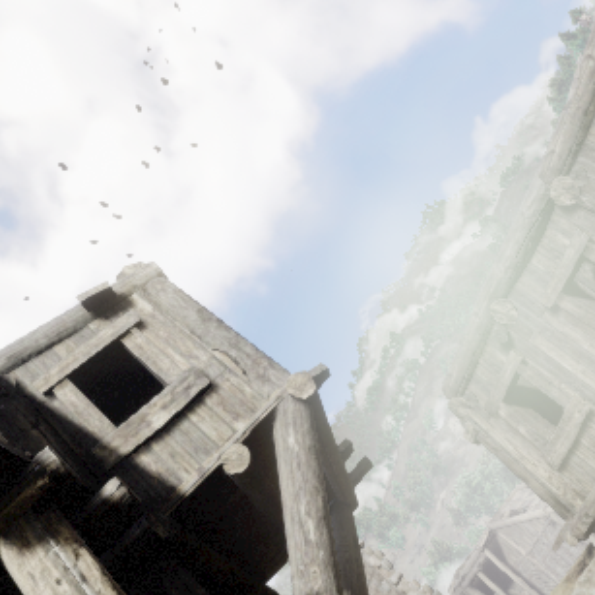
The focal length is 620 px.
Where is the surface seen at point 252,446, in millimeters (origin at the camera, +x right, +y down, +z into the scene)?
(-466, 1591, 7138)

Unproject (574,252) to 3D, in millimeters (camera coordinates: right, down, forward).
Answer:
(3985, -667, 8618)

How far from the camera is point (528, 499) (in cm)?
4816

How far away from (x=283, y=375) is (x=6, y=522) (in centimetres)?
331

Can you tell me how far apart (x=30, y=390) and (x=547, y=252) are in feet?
23.7

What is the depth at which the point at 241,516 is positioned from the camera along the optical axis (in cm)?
821

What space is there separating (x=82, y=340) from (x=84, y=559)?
13.2 feet

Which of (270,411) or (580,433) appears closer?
(270,411)

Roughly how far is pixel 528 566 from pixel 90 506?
49104mm

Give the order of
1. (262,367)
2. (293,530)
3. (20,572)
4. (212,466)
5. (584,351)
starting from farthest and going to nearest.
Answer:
(584,351), (262,367), (212,466), (293,530), (20,572)

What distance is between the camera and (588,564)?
638 inches

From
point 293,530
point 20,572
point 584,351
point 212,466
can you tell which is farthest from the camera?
point 584,351

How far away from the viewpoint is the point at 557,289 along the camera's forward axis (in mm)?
9000

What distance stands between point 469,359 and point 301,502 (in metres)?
5.17

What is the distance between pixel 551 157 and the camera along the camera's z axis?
8420 mm

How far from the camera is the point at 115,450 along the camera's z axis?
7.04 metres

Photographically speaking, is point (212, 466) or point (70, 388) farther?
point (70, 388)

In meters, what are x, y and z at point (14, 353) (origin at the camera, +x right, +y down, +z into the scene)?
(-3.39, 0.62, 7.90)

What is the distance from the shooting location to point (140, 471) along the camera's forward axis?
6963 mm

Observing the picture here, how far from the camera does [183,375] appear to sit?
7.39m

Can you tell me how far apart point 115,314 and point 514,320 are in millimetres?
5987

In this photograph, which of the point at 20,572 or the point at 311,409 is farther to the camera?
the point at 311,409

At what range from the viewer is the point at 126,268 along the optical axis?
8.60 m
